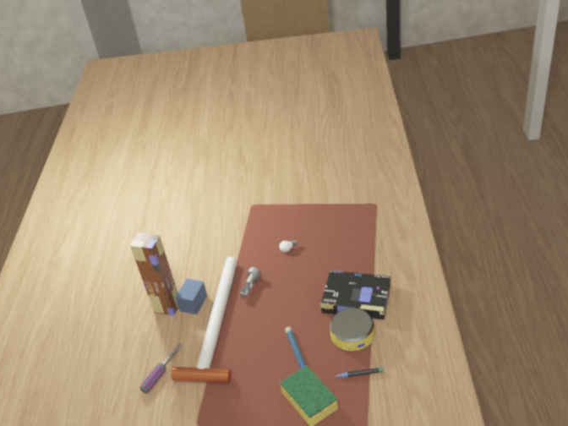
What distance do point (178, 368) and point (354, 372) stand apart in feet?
1.085

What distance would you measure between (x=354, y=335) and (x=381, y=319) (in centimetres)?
8.9

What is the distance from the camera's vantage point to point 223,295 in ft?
4.741

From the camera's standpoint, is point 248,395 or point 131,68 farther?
point 131,68

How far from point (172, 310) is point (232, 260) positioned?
0.175 metres

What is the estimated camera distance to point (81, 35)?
271.7 centimetres

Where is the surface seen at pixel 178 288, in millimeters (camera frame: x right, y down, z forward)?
(-229, 165, 1510)

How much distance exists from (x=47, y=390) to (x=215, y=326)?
34.2 cm

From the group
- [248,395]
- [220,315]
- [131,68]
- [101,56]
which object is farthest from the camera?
[101,56]

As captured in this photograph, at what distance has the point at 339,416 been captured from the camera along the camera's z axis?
1.223 m

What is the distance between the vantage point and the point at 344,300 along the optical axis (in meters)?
1.389

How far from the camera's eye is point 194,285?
57.05 inches

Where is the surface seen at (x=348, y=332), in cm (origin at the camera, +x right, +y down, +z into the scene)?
(12.3, 22.8, 131.8)

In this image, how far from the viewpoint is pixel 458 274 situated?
2433 millimetres

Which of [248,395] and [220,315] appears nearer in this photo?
[248,395]

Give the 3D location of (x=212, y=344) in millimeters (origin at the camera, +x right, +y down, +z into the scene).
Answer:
(-139, 257, 1353)

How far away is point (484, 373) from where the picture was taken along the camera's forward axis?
83.20 inches

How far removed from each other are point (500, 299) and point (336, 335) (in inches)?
46.77

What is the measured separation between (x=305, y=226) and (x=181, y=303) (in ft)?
1.156

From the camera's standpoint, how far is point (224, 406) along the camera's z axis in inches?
49.89

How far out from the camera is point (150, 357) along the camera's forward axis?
1375 millimetres

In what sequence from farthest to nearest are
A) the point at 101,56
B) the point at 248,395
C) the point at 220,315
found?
the point at 101,56, the point at 220,315, the point at 248,395
